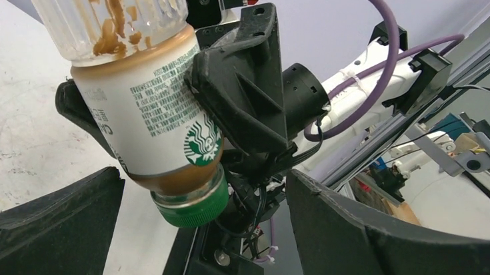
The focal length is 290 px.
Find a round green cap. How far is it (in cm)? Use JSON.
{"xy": [191, 207], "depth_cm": 13.4}
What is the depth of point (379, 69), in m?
0.325
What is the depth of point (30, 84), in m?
0.505
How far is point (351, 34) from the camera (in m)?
0.639
